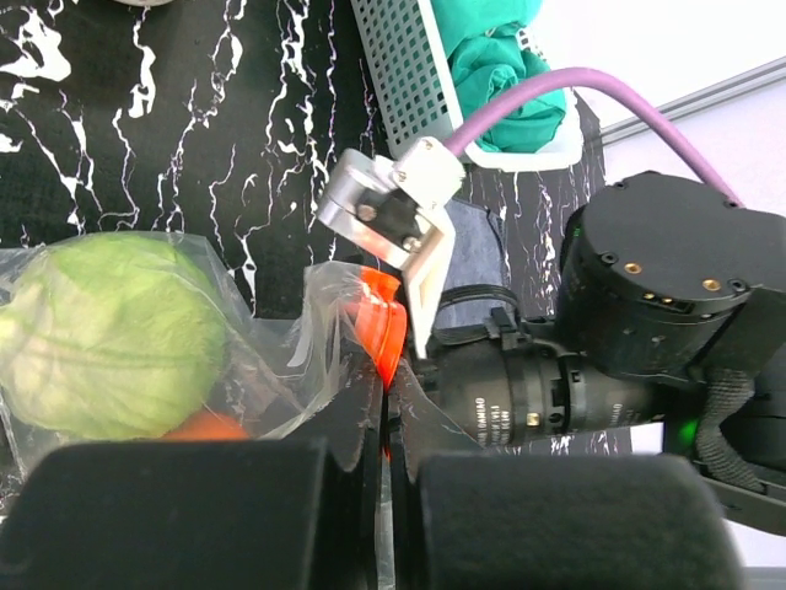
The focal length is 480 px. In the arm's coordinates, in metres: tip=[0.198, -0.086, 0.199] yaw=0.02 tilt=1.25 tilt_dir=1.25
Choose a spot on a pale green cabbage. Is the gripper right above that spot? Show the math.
Pale green cabbage: pixel (113, 326)
Where the gripper would land: (206, 379)
Gap right in the picture ~ -0.045 m
Gap up in the picture ~ 0.020 m
Picture right, in the arm's axes = (cos(yaw), sin(yaw)) = (cos(0.02), sin(0.02)) = (1.000, 0.020)
Picture up, in the arm's axes = (-sin(yaw), cos(yaw)) = (-0.020, 1.000)
Move = gap right * picture right + gap up * picture up = -0.045 * (1.000, 0.020) + 0.020 * (-0.020, 1.000) = (-0.045, 0.019) m
Goal = tip + move = (0.198, -0.086) + (-0.045, 0.019) = (0.153, -0.067) m
Distance to move = sqrt((-0.045)**2 + 0.019**2) = 0.049 m
Lined up (within 0.02 m)? 0.049 >= 0.02, so no
